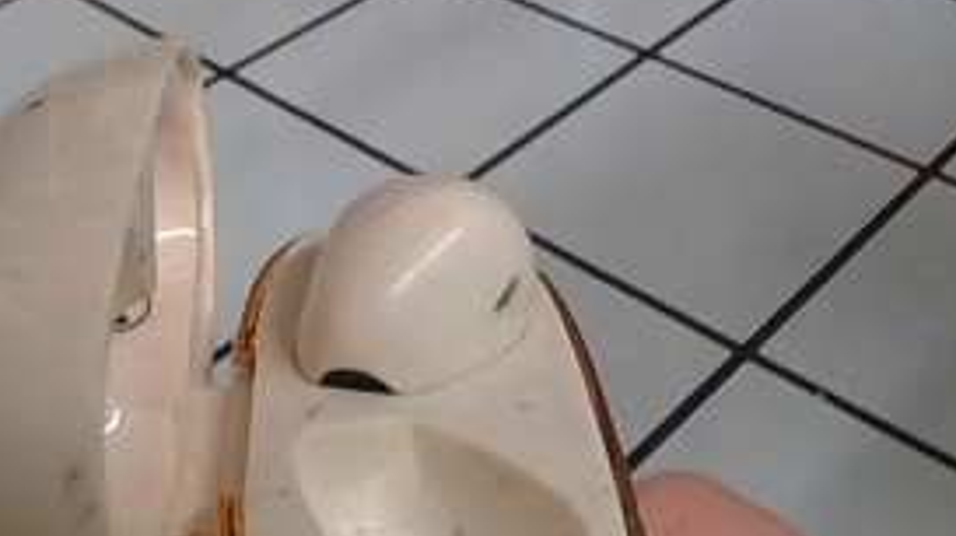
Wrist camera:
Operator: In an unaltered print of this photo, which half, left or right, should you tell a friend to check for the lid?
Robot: left
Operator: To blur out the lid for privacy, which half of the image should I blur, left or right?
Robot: left
